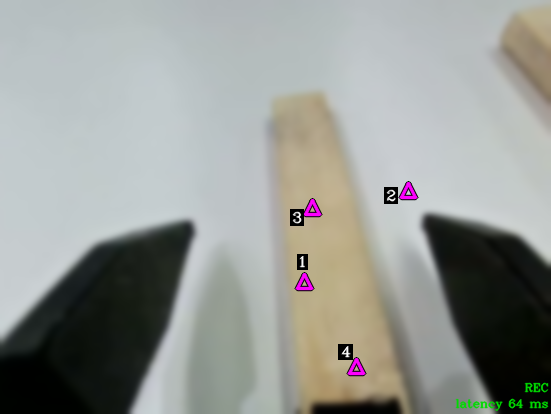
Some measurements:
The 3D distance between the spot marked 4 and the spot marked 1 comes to 1.1 inches.
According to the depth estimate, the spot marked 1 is 3.6 inches from the camera.
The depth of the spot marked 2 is 5.0 inches.
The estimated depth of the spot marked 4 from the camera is 2.9 inches.
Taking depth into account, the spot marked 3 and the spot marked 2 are 2.0 inches apart.
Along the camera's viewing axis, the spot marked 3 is 4.3 inches out.
